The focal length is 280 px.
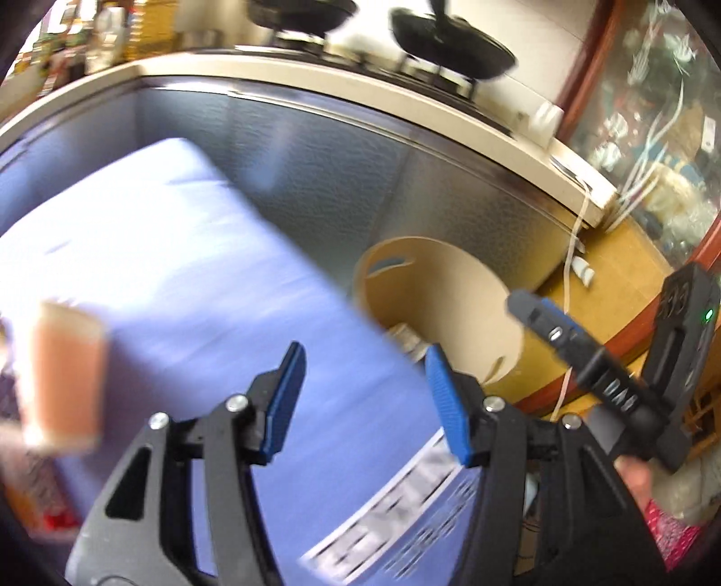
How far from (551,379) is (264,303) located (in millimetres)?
485

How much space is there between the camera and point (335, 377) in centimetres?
17.0

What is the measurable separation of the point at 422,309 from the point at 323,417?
0.311 meters

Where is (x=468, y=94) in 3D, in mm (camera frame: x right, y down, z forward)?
(255, -471, 533)

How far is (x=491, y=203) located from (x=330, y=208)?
0.315m

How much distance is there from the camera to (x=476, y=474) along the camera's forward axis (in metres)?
0.157

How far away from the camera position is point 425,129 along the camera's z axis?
0.397 meters

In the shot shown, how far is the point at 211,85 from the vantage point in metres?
0.407

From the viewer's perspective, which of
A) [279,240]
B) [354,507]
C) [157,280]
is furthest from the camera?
[279,240]

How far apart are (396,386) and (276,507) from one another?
0.112 meters

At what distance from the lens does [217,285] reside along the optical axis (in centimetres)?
17.9

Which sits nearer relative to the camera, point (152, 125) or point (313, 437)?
point (313, 437)

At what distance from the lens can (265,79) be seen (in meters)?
0.378

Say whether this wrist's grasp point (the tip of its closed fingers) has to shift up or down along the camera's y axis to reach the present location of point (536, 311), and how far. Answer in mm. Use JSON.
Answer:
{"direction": "up", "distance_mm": 20}

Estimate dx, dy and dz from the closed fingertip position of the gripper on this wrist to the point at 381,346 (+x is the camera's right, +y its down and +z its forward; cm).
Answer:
(1.2, 0.8, 6.4)

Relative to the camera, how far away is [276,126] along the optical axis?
17.91 inches

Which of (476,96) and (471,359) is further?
(476,96)

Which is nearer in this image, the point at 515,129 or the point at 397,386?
the point at 397,386

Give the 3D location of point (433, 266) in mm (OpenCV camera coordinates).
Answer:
(98, -28, 393)

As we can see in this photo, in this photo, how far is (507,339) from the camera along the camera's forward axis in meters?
0.313

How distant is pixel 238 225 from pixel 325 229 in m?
0.379

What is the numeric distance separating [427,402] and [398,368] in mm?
32

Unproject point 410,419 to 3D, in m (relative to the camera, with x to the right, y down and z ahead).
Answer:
(0.030, 0.090, 0.169)

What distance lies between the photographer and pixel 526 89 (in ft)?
2.027

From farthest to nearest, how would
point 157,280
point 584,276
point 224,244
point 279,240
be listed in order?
1. point 584,276
2. point 279,240
3. point 224,244
4. point 157,280

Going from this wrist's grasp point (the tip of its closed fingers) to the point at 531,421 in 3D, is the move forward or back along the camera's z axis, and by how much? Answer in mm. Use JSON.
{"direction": "back", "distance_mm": 60}

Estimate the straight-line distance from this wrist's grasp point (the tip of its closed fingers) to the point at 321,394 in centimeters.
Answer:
5.3
